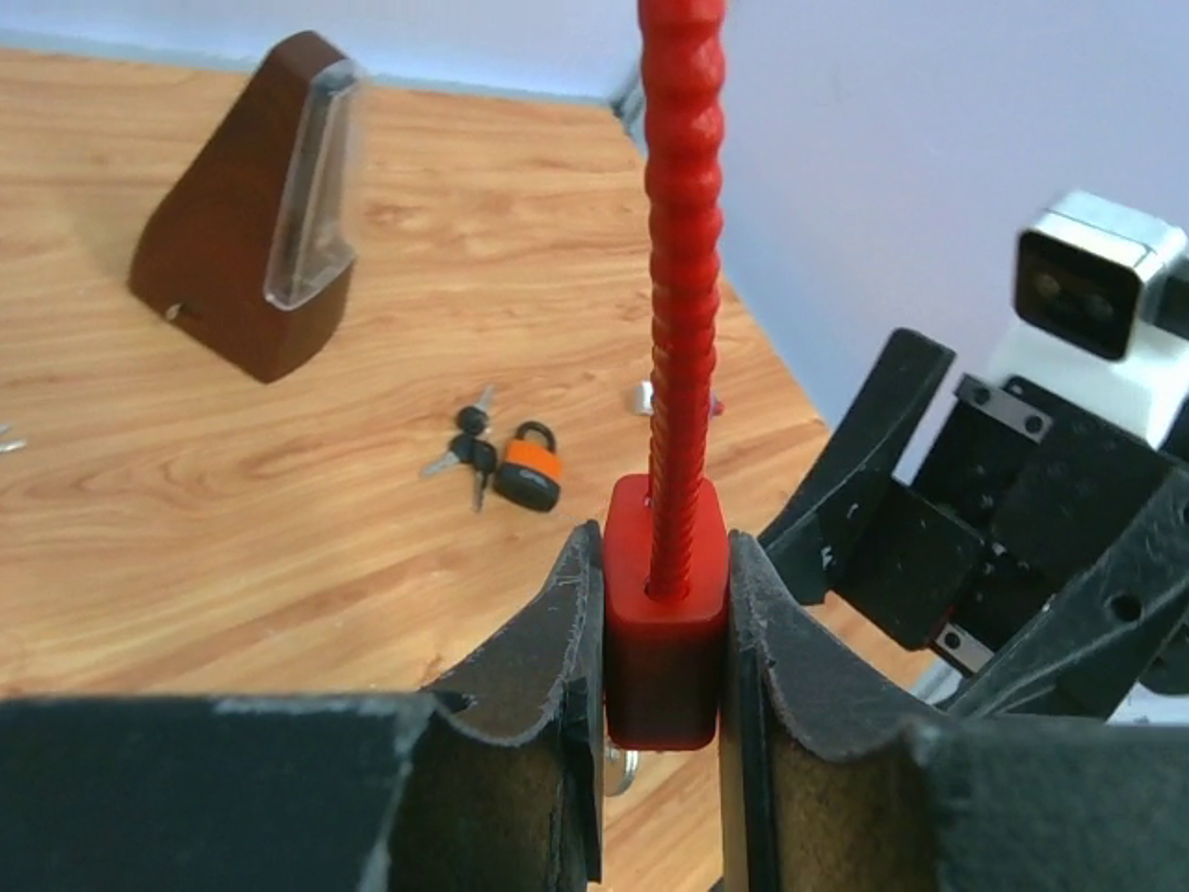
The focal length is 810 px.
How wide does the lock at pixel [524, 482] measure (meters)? ~0.042 metres
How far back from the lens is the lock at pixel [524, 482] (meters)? ~0.560 metres
